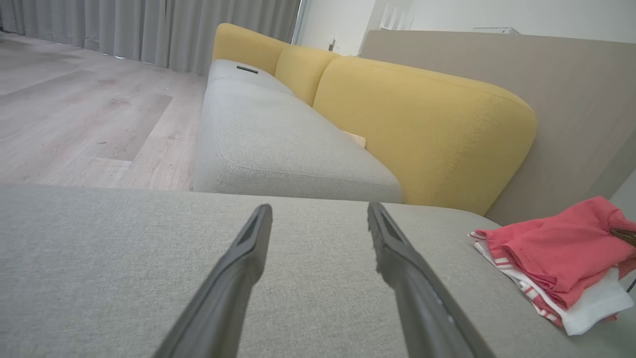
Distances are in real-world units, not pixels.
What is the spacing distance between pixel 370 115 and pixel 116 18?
3271mm

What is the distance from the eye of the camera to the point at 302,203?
39.9cm

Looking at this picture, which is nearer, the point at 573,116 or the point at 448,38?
the point at 573,116

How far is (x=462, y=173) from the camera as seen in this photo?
0.68 meters

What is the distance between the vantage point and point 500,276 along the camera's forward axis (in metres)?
0.34

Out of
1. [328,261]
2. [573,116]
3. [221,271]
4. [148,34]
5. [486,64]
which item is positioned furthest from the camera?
[148,34]

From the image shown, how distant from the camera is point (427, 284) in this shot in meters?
0.07

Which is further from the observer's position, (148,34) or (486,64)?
(148,34)

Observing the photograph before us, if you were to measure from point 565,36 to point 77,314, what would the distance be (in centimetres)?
150.7

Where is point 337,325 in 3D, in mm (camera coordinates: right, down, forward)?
(16, 112, 199)

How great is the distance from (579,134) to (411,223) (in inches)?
25.54

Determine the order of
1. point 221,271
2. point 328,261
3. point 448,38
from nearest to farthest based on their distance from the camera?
point 221,271, point 328,261, point 448,38

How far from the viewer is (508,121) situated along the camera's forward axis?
0.64 meters

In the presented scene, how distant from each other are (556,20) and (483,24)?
0.34 metres

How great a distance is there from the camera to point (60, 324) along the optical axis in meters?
0.14

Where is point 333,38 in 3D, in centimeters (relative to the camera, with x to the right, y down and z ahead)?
(13.3, -133.9, 211.8)

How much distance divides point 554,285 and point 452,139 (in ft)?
1.49

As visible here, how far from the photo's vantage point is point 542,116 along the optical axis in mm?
729

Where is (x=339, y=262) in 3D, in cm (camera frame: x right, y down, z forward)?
(2.4, 8.0, 26.7)

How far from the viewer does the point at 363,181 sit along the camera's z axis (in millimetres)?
655

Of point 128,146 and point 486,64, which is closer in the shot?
point 486,64

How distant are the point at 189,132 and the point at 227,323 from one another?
5.183ft

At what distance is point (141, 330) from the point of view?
15.4 cm
